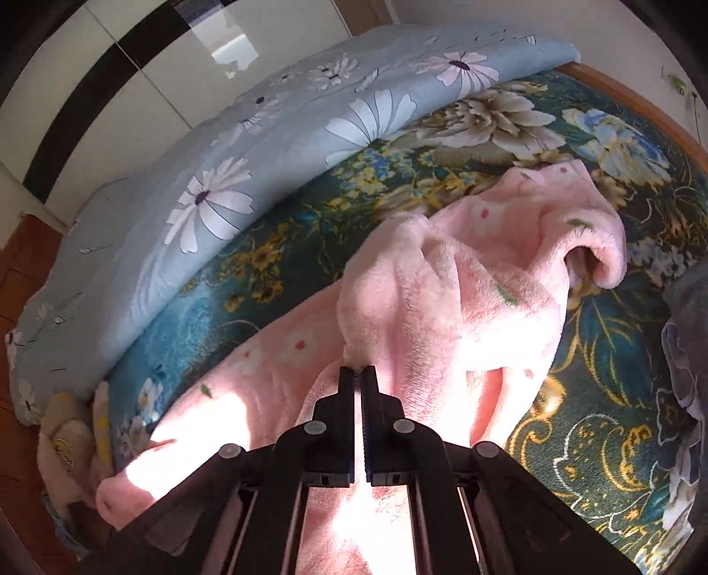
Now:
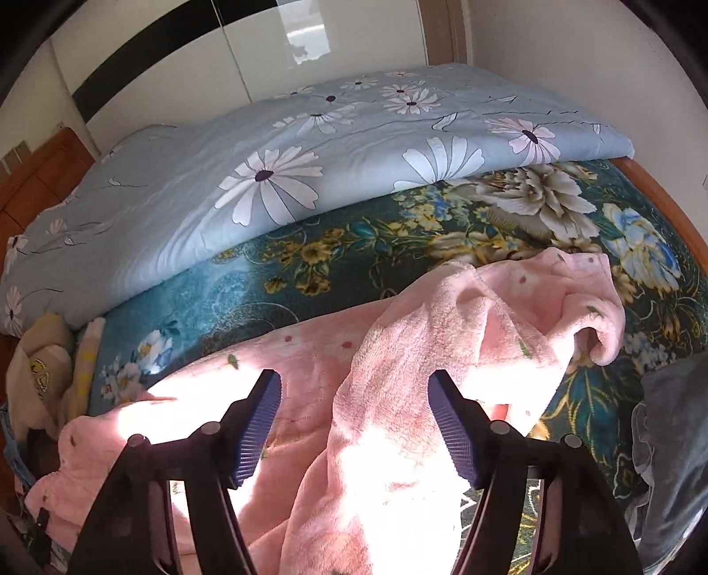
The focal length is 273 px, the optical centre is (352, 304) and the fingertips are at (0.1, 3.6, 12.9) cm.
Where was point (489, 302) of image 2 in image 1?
[452, 249]
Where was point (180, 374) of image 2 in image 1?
[169, 416]
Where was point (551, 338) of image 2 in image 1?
[534, 272]
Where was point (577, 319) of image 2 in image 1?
[559, 241]
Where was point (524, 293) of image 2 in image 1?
[491, 229]
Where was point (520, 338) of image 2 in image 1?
[496, 282]
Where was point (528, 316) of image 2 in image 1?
[502, 253]
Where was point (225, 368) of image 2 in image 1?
[201, 400]
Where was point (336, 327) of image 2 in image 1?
[288, 328]
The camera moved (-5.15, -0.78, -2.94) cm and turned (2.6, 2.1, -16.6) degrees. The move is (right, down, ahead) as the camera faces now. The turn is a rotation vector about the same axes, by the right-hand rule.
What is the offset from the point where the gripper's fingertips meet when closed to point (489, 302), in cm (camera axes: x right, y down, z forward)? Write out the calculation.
In image 1: (452, 249)
Lens distortion: too large to triangulate
Depth ≈ 19.6 cm
Right of the camera ≈ 10.8 cm
Down from the camera ≈ -0.2 cm
Offset = (right, down, depth) − fingertips = (10.8, -0.2, 19.6) − (0.1, 3.6, 12.9) = (10.7, -3.8, 6.7) cm
Between the fingers? no
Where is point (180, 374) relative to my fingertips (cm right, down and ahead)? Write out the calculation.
In image 1: (169, 416)
Lens distortion: too large to triangulate
Depth ≈ 25.8 cm
Right of the camera ≈ -19.6 cm
Down from the camera ≈ 8.0 cm
Offset = (right, down, depth) − fingertips = (-19.6, 8.0, 25.8) − (0.1, 3.6, 12.9) = (-19.7, 4.4, 12.9) cm
Between the fingers? no
